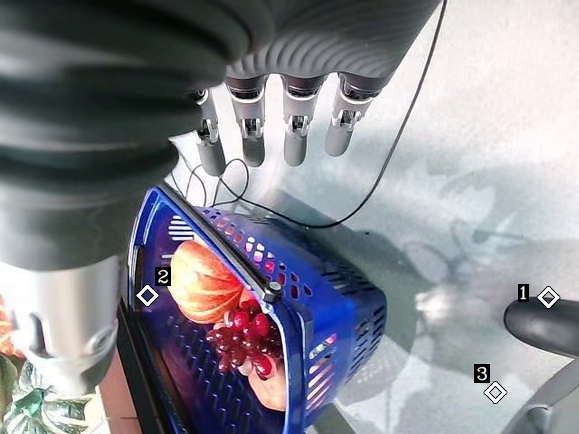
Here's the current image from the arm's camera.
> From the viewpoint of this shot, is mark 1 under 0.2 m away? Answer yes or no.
no
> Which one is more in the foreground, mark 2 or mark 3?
mark 3
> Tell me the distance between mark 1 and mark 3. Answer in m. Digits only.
0.173
